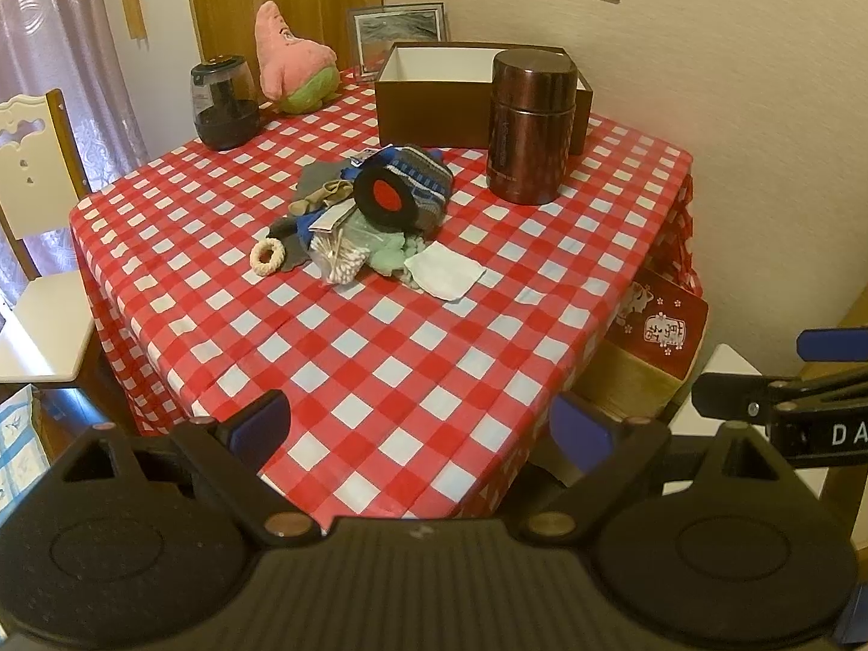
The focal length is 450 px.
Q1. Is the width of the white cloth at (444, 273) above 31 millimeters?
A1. yes

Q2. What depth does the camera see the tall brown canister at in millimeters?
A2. 483

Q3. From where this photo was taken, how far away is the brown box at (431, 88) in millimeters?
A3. 637

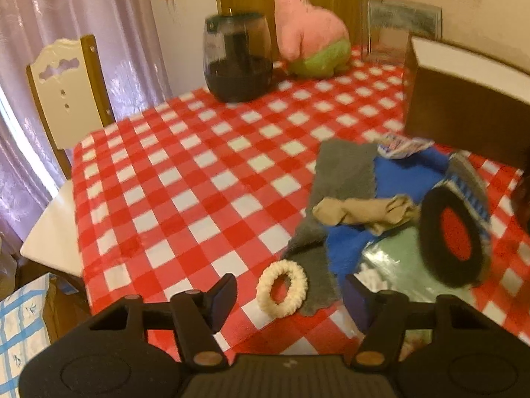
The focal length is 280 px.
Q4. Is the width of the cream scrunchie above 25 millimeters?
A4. yes

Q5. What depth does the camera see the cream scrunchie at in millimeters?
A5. 226

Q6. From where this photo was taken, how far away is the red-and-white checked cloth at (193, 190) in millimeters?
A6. 326

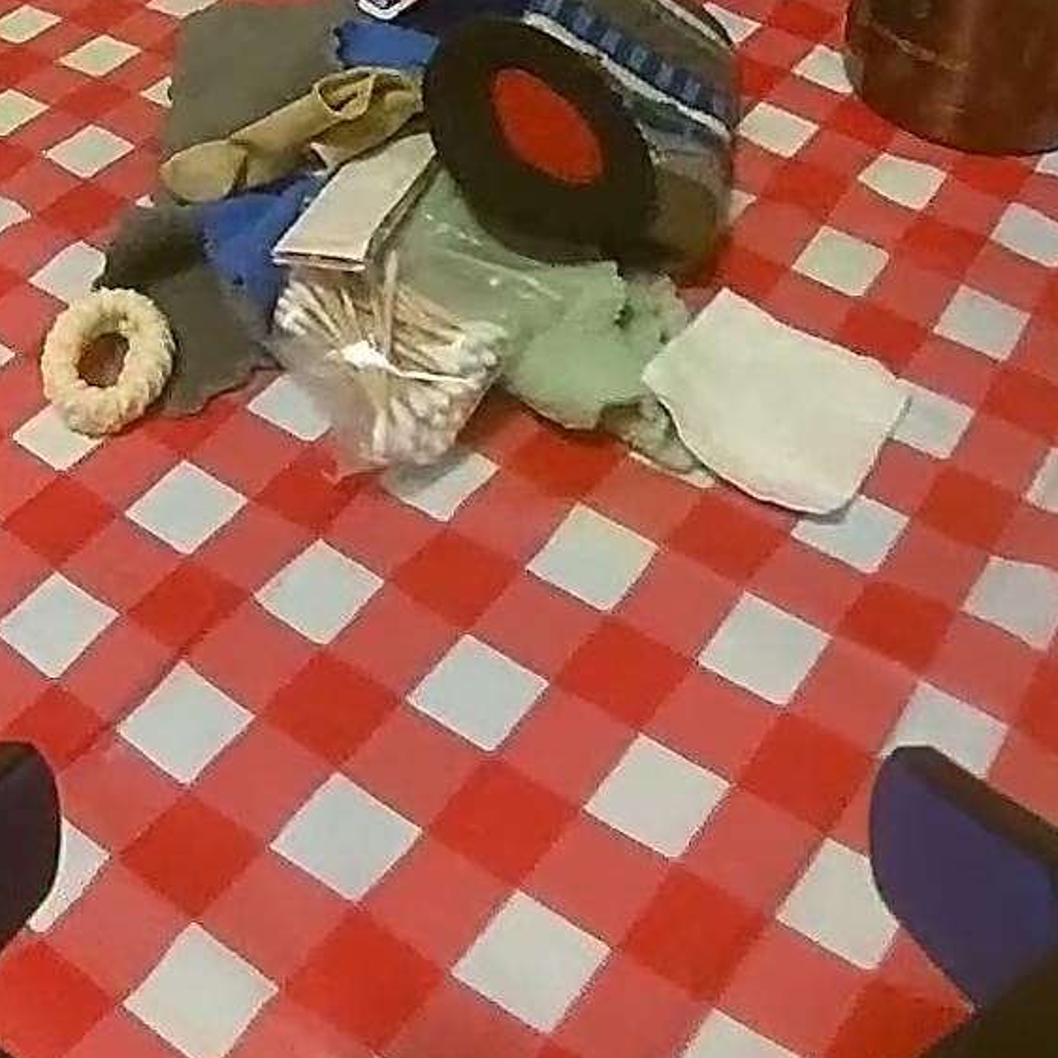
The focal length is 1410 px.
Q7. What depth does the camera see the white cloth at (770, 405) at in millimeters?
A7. 430

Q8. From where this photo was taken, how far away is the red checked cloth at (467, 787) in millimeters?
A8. 345

